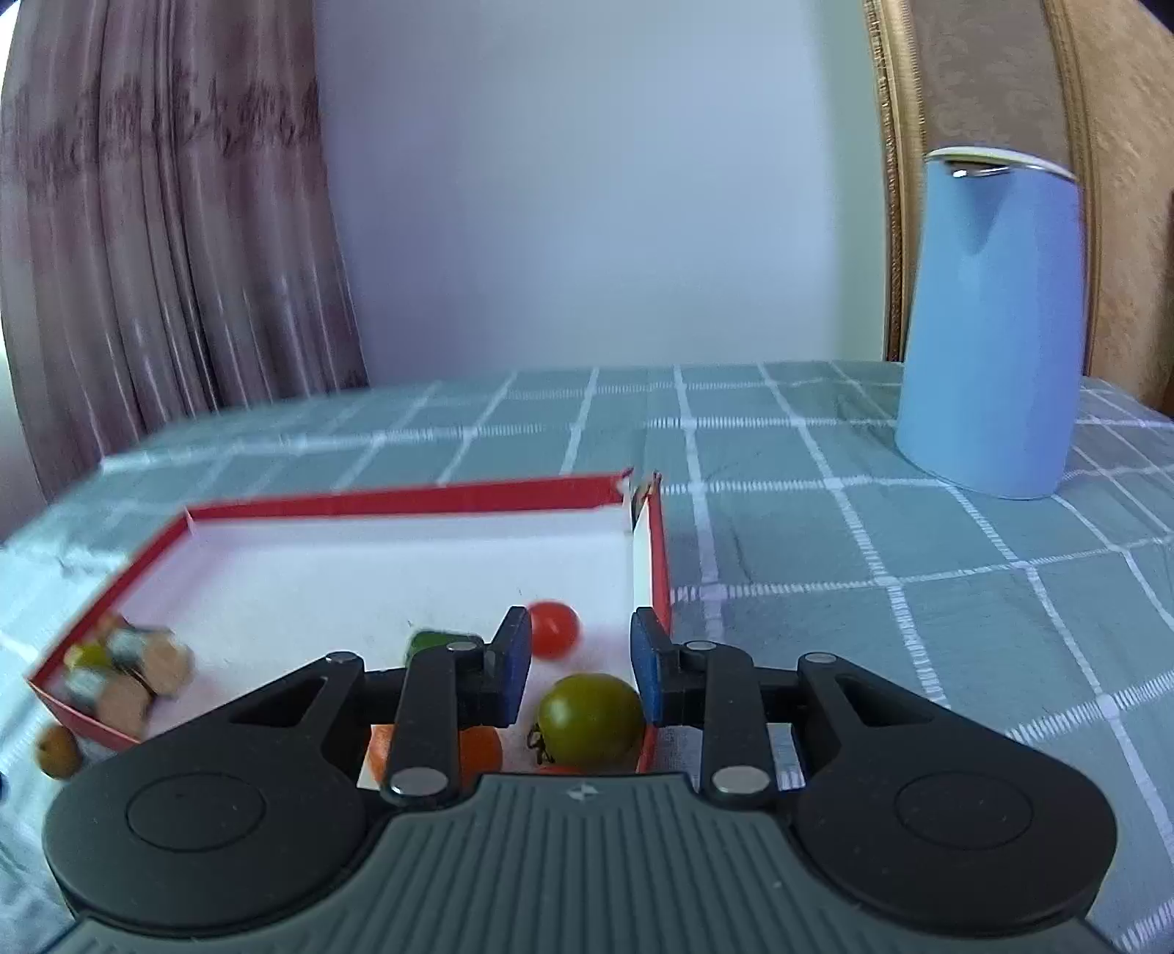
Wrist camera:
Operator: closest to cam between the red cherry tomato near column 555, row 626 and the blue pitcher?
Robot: red cherry tomato
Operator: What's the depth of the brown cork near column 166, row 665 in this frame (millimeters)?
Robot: 199
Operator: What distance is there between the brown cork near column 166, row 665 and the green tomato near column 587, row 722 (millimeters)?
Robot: 206
